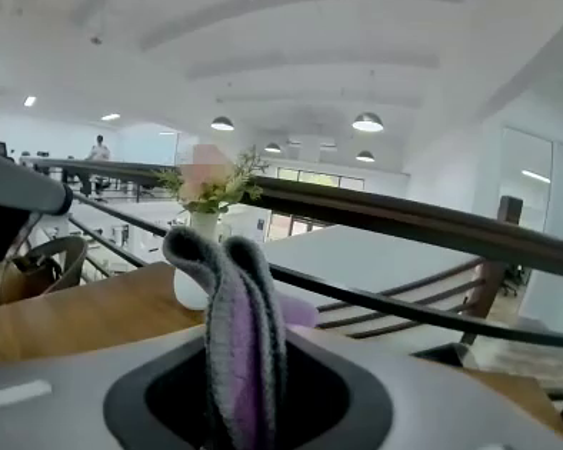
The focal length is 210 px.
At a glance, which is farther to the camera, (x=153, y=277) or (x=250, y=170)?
(x=153, y=277)

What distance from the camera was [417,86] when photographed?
3264 millimetres

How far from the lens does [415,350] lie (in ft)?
5.144

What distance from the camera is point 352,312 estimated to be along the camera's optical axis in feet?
5.755

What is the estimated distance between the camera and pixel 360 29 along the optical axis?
2538mm

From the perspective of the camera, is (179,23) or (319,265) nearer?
(319,265)

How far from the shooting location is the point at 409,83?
328.3 cm

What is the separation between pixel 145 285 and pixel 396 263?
185.5 cm

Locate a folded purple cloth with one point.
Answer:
(236,352)

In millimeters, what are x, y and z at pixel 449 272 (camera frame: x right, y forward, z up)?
(1392, 1570, -389)

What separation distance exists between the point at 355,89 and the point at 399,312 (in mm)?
4610

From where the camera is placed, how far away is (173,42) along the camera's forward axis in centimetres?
318.1

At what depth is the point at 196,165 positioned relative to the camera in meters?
0.302

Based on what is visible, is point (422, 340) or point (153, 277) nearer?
point (153, 277)

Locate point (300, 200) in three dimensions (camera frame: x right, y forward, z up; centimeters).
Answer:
(4.7, 52.2, 5.9)

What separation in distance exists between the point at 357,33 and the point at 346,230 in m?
3.125

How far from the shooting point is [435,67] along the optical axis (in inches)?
108.12

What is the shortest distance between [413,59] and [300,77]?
7.003 feet
